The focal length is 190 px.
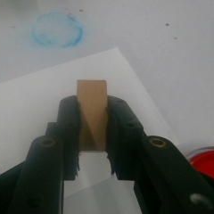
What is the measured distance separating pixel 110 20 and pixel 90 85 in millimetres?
123

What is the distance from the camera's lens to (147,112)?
0.545ft

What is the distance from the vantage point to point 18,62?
0.523 ft

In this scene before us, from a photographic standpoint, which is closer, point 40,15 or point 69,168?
point 69,168

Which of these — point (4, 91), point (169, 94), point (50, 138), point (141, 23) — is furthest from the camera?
point (141, 23)

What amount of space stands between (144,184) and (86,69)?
0.120 m

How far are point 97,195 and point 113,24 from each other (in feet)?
0.518

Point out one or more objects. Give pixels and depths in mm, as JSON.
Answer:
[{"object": "small flat wooden block", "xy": [92, 111], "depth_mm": 100}]

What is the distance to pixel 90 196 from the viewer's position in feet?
0.433

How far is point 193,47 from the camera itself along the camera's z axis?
0.205 meters

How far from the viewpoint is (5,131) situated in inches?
5.33

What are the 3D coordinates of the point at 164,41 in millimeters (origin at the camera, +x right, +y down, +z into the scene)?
(55, -64, 201)

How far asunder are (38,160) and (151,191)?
0.127 ft

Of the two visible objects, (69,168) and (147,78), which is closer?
(69,168)

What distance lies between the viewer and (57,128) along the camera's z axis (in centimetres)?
7.9

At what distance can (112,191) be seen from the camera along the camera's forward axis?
13.7 cm

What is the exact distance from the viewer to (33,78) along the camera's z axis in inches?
6.17

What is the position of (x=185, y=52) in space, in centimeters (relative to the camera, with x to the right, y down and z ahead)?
(7.5, -5.3, 20.1)
